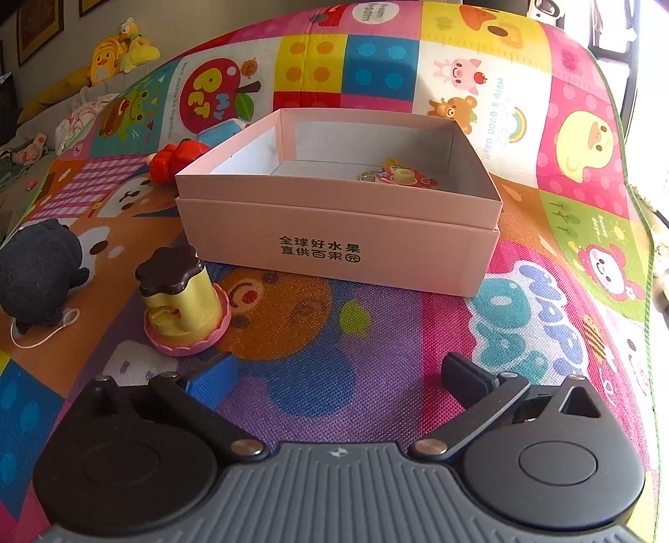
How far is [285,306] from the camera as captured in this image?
184 mm

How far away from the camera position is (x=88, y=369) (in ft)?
0.463

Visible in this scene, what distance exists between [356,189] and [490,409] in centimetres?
12.2

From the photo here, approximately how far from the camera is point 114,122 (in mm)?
421

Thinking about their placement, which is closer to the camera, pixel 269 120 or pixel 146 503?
pixel 146 503

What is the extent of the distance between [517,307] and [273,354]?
5.97 inches

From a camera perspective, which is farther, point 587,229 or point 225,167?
point 587,229

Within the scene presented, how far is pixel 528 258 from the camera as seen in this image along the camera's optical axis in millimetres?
217

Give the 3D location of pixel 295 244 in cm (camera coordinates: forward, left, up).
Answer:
(18.4, 2.6, 2.2)

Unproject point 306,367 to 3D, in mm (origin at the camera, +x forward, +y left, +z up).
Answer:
(154, 16, -44)

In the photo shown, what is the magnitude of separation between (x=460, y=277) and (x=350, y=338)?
0.075 meters

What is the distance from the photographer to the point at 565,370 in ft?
0.456

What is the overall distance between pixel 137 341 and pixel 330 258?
132mm

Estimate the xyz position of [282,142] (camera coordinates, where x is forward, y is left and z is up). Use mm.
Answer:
(331, 65, 160)

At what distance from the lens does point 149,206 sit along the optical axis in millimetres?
290

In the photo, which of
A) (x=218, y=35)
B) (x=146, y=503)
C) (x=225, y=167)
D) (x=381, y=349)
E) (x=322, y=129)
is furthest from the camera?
(x=218, y=35)

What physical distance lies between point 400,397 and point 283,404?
0.056 meters

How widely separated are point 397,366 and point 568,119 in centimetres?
45.7

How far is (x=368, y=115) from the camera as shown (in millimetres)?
297

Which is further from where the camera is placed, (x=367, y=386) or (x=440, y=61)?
(x=440, y=61)

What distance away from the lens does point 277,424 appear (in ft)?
0.425

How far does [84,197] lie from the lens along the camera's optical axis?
0.333 meters

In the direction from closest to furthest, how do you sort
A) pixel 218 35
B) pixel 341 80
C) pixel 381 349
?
pixel 381 349 → pixel 341 80 → pixel 218 35
